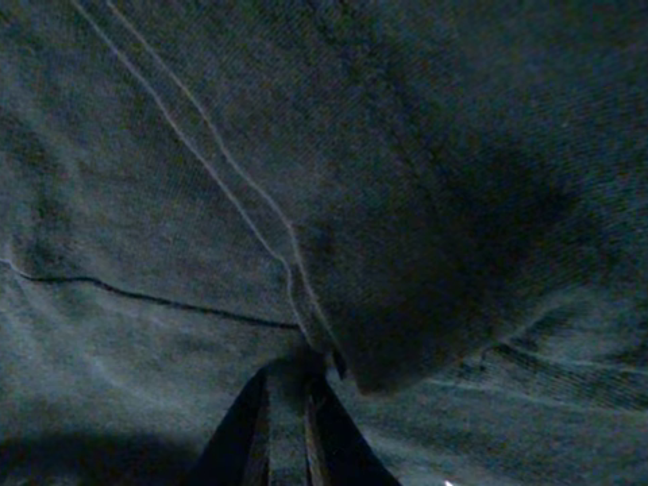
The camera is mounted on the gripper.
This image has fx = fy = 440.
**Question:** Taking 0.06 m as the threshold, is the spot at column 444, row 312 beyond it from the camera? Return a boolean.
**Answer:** True

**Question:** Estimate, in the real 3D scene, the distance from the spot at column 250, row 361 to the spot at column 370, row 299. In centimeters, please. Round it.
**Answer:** ~3 cm.

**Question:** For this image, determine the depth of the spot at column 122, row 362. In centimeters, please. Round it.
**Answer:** ~11 cm.

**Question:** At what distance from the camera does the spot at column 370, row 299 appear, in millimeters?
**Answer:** ~85 mm.

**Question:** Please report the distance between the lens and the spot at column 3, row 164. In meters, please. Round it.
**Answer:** ~0.09 m.

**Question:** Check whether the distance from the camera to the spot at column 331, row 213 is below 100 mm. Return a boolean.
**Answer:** True

